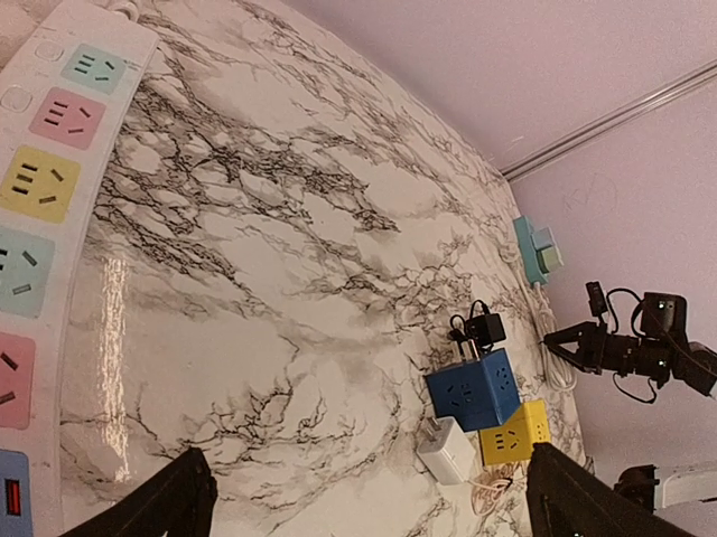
<question>If you tore the picture into two strips with a vertical tear separating the power strip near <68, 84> from the yellow cube socket near <509, 442>, which strip would the power strip be on, the right or left strip?
A: right
B: left</question>
<answer>B</answer>
<question>If something were placed exactly halfway between the yellow cube socket near <509, 442> and the power strip, would it appear to the right of the yellow cube socket near <509, 442>?
A: no
B: yes</question>
<answer>A</answer>
<question>Nudging the blue cube socket near <476, 392> so it sits further from the image's vertical centre line means moving it which way, left or right?
A: right
B: left</question>
<answer>A</answer>
<question>From the wrist camera's view, which side of the blue cube socket near <476, 392> faces away from the gripper: left or right?
A: right
B: left</question>
<answer>A</answer>
